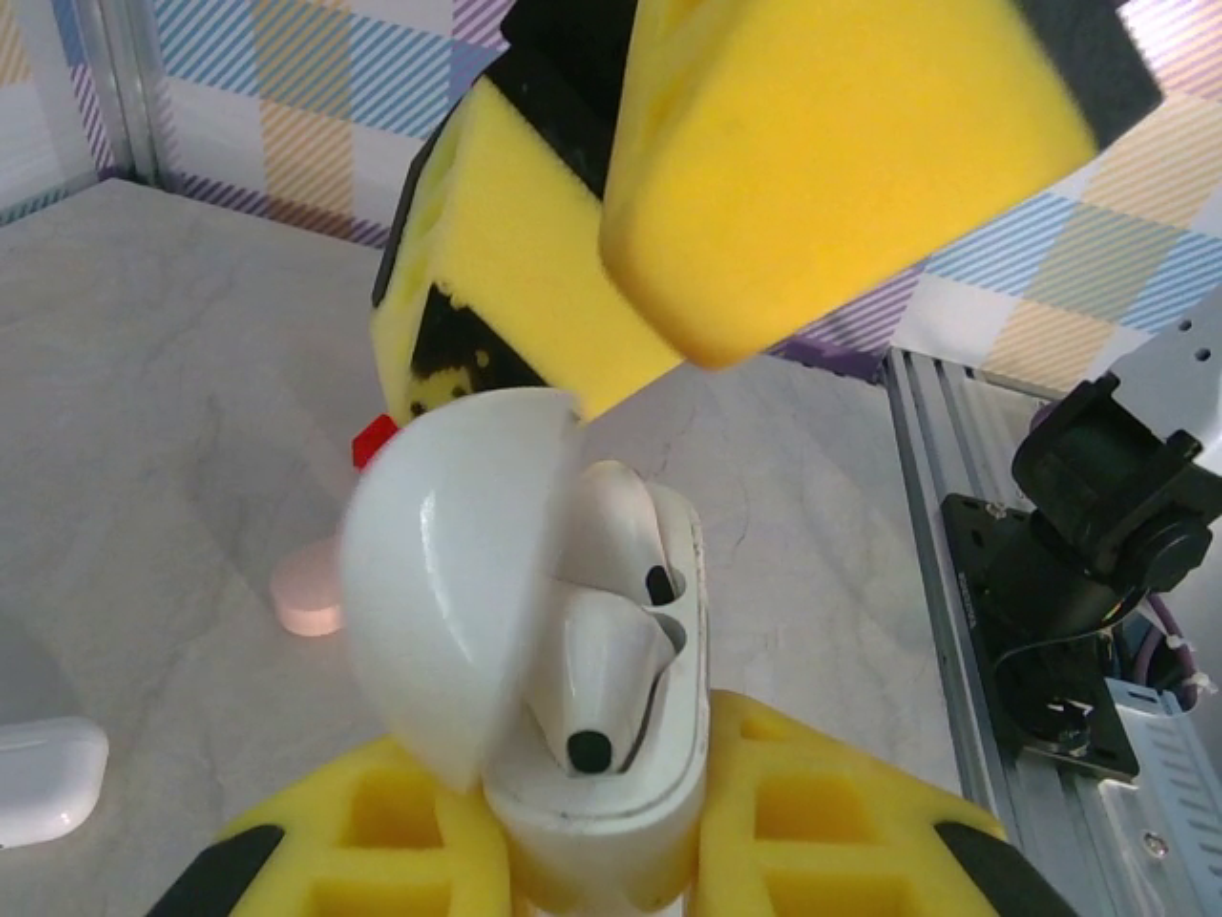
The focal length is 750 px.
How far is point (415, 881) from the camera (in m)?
0.054
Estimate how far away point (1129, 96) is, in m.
0.065
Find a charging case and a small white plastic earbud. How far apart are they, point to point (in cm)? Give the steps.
Charging case: pixel (451, 535), depth ≈ 5.7 cm
Small white plastic earbud: pixel (604, 650), depth ≈ 6.2 cm
Offset across the image ≈ 1.5 cm
Depth offset = 6.2 - 5.7 = 0.5 cm
Total distance = sqrt(offset across the image^2 + depth offset^2) = sqrt(1.5^2 + 0.5^2) = 1.6 cm
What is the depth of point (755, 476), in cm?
51.2
